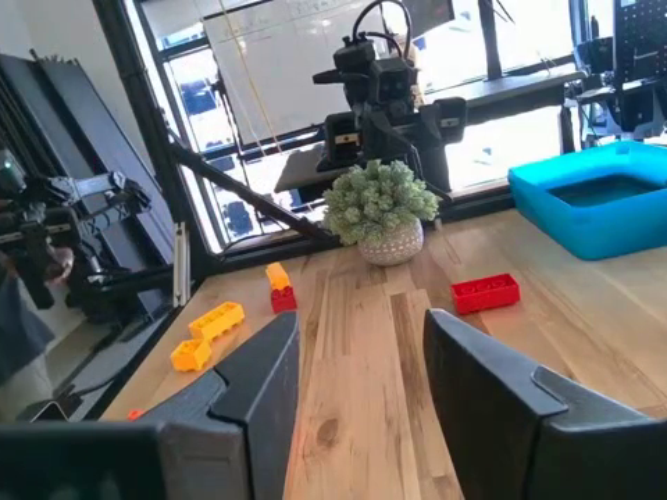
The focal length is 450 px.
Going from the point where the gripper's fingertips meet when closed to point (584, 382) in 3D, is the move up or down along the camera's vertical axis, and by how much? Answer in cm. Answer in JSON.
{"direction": "down", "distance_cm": 8.1}

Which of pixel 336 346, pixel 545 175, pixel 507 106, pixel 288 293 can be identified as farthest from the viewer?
pixel 507 106

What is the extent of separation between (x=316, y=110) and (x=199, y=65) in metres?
0.890

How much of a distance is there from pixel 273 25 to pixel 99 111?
4.169 feet

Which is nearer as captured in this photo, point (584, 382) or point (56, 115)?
point (584, 382)

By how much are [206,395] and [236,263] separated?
0.735 meters

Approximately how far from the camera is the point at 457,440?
87 millimetres

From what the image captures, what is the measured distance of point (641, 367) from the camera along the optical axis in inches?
13.47

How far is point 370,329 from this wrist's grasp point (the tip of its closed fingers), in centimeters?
38.7

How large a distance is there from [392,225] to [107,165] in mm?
2649

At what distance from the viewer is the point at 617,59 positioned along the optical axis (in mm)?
2093

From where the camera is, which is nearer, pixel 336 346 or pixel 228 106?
pixel 336 346

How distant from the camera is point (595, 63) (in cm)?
233.6

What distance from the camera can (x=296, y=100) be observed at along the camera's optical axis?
3136 mm

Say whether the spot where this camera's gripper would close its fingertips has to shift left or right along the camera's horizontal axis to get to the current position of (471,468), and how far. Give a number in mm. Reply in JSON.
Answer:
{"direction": "right", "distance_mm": 17}

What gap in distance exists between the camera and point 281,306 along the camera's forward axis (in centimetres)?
59.5

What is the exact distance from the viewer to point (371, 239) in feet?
1.967

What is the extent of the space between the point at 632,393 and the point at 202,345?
402mm

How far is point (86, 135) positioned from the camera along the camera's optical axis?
266.8cm

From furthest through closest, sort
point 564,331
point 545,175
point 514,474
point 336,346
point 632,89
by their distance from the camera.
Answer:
1. point 632,89
2. point 545,175
3. point 336,346
4. point 564,331
5. point 514,474

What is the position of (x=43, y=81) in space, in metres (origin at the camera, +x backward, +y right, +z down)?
(-2.516, -1.654, -0.963)

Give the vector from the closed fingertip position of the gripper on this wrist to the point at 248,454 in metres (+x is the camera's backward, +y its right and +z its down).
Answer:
(0.050, -0.019, 0.008)

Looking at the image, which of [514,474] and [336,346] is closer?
[514,474]

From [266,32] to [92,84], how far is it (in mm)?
1198

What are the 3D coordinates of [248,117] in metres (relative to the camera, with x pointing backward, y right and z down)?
(-3.188, -0.608, -0.939)

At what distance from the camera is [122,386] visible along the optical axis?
50.1cm

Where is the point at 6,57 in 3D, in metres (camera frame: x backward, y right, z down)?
(-2.307, -1.718, -1.009)
